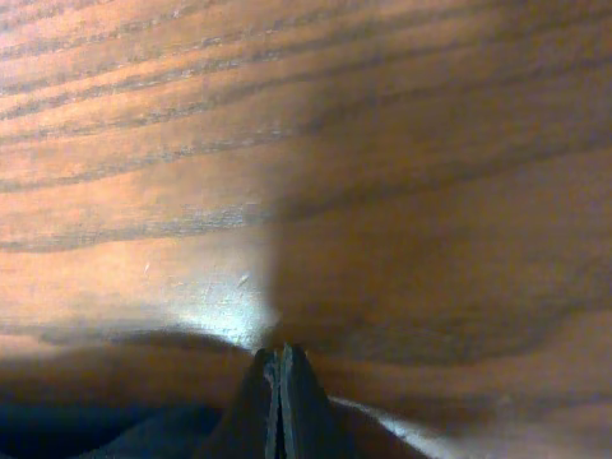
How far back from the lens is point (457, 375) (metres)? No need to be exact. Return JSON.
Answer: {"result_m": 0.09}
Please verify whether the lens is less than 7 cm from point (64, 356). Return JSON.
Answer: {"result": false}
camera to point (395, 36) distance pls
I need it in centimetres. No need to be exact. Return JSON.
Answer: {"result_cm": 8}
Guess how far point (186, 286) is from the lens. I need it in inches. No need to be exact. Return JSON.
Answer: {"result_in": 4}
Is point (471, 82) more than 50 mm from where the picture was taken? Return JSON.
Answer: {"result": true}
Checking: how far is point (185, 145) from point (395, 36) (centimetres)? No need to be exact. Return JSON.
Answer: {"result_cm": 5}
